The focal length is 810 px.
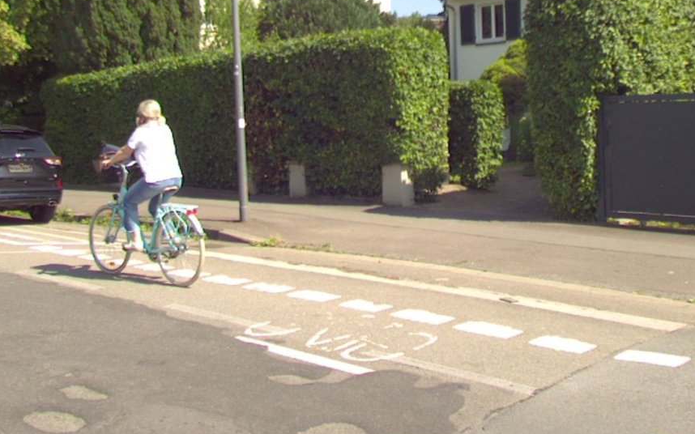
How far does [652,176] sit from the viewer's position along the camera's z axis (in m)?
10.2

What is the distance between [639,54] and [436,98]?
356 centimetres

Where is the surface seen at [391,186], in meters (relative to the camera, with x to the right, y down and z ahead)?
(0.72, -0.49, 13.05)

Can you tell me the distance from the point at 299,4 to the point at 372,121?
12.5m

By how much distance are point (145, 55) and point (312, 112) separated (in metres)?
7.46

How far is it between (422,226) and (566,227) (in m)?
1.87

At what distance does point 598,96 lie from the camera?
409 inches

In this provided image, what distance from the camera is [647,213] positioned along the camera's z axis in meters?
10.3

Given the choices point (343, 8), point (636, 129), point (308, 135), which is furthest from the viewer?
point (343, 8)

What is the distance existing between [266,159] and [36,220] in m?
4.06

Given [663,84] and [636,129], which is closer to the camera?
[636,129]

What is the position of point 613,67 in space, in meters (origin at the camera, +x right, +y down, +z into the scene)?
(3.46, -1.88, 10.29)

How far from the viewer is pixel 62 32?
64.6ft

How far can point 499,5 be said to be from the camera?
30051mm

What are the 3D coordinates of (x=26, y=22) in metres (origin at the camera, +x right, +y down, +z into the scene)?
(-8.13, -4.79, 20.18)

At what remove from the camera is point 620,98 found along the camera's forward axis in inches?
406

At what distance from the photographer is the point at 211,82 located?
15579 mm

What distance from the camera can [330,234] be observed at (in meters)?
10.7

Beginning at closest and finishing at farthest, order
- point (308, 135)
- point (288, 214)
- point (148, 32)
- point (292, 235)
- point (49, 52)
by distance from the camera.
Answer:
point (292, 235) < point (288, 214) < point (308, 135) < point (148, 32) < point (49, 52)

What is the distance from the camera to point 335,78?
43.4ft

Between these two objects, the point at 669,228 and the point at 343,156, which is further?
the point at 343,156

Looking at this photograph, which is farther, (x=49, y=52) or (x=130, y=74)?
(x=49, y=52)

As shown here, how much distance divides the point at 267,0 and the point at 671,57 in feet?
53.8
